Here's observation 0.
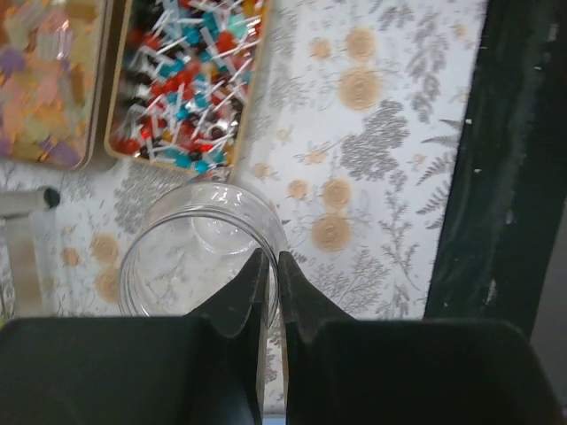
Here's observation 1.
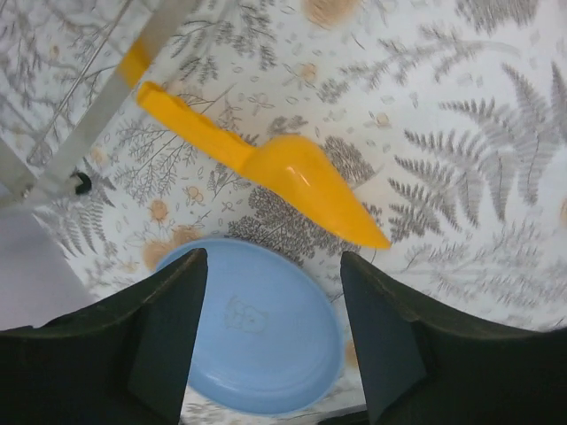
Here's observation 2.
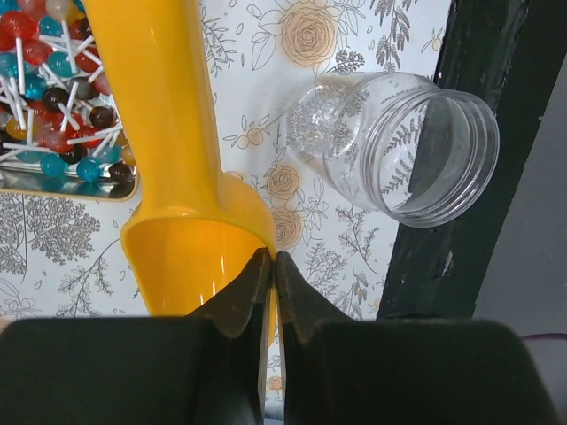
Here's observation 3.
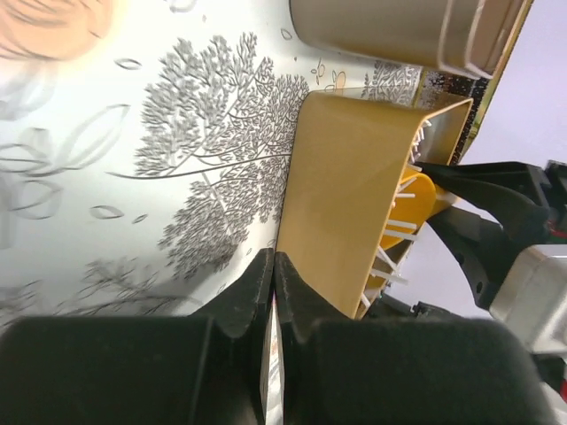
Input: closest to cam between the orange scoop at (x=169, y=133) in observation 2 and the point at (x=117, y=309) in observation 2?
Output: orange scoop at (x=169, y=133) in observation 2
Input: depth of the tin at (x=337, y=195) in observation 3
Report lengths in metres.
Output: 0.152
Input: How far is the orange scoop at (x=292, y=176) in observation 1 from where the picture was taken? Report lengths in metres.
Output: 0.234
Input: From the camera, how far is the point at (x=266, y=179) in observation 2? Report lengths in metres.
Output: 0.270
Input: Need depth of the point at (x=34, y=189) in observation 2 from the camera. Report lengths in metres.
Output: 0.191
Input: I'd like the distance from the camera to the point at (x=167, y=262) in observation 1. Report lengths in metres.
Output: 0.336
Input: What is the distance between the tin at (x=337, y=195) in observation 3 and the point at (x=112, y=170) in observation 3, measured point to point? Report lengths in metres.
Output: 0.094
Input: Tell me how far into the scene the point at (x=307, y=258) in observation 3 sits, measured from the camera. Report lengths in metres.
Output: 0.171
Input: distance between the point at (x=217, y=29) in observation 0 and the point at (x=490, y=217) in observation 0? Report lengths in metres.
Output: 0.331
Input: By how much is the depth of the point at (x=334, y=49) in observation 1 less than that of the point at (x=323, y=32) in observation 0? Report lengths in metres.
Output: 0.089
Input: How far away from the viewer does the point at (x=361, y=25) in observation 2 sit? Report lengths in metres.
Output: 0.244
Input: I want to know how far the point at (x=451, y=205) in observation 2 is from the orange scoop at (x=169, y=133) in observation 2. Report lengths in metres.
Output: 0.132
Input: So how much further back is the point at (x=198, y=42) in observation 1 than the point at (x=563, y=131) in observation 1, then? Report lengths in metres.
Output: 0.046
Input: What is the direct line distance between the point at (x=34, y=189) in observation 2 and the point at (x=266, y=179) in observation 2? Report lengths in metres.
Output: 0.150
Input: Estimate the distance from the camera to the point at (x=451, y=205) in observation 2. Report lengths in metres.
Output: 0.162
